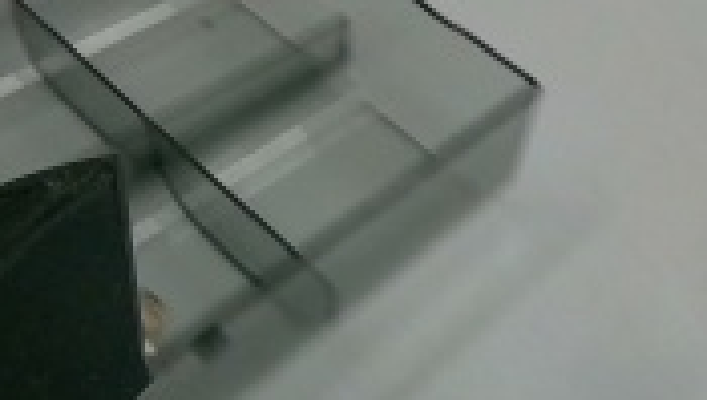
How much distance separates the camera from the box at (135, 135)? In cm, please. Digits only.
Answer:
21.8
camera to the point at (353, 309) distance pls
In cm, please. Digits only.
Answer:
20.7
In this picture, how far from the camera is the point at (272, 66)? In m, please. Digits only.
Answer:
0.254
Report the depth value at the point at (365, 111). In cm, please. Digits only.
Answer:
24.7
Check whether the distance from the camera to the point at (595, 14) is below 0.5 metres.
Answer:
Yes.
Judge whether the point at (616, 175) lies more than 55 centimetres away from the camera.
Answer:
No.
